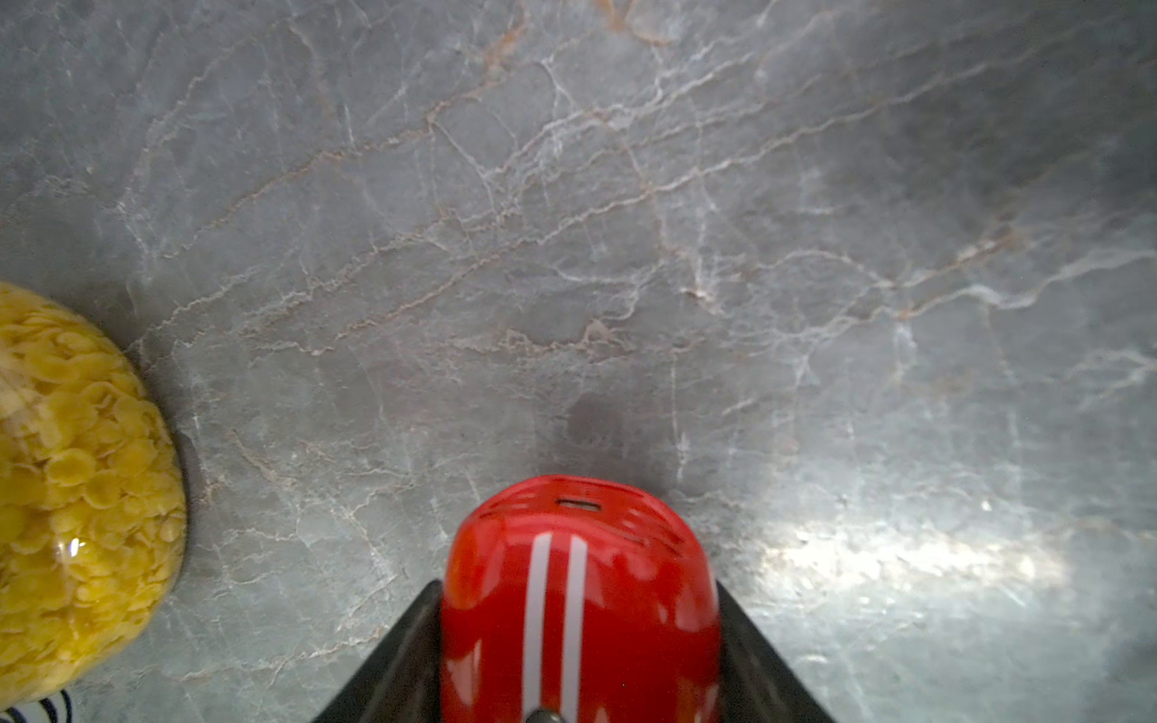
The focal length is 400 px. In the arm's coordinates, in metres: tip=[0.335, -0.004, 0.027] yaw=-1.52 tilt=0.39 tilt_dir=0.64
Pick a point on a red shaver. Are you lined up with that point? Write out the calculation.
Red shaver: pixel (579, 550)
Going straight down, the gripper lands at: (574, 594)
Error right in the picture ≈ 0.006 m
Error up in the picture ≈ 0.025 m
Picture right, in the arm's axes = (cos(yaw), sin(yaw)) = (cos(-1.52), sin(-1.52)) = (0.051, -0.999)
Picture up, in the arm's axes = (-sin(yaw), cos(yaw)) = (0.999, 0.051)
Move = error right · picture right + error up · picture up = 0.006 · (0.051, -0.999) + 0.025 · (0.999, 0.051) = (0.025, -0.005) m
New position = tip + move = (0.335, -0.004) + (0.025, -0.005) = (0.360, -0.009) m
Length of the move = √(0.025² + (-0.005)²) = 0.025 m
Lined up (within 0.02 m)? 0.025 ≥ 0.02, so no
